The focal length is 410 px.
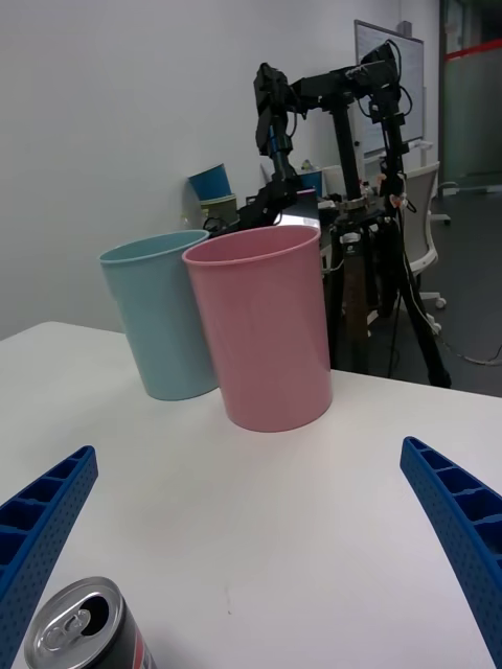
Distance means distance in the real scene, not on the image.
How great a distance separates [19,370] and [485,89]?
6696 mm

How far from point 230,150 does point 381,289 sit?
1731mm

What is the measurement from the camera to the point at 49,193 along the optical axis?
157.9 cm

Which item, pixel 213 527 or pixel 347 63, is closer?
pixel 213 527

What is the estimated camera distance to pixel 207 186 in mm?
2097

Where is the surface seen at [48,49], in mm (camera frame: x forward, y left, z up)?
(1509, 737, 1073)

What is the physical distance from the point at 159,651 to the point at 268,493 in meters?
0.166

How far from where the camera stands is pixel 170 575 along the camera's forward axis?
14.00 inches

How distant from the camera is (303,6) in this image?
282.0 cm

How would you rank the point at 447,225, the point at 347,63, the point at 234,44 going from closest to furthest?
the point at 234,44 < the point at 347,63 < the point at 447,225

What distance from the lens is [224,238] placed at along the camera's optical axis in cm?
55.0

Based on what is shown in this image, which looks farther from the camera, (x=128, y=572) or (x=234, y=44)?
(x=234, y=44)

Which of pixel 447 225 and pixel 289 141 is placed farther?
pixel 447 225

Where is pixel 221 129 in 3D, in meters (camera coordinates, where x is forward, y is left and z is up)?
(2.310, 0.144, 1.181)

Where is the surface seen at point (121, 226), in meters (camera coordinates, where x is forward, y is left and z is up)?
(1.862, 0.567, 0.506)

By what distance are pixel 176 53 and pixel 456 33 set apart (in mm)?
5397

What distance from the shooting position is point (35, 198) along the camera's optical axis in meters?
1.537

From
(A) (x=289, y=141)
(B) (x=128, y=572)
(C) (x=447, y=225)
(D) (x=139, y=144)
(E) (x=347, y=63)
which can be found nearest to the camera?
(B) (x=128, y=572)

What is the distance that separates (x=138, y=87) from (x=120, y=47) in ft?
0.518

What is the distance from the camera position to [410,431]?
1.535 feet

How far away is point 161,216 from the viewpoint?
80.47 inches

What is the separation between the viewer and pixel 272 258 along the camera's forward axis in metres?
0.412

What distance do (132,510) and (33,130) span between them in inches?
62.13
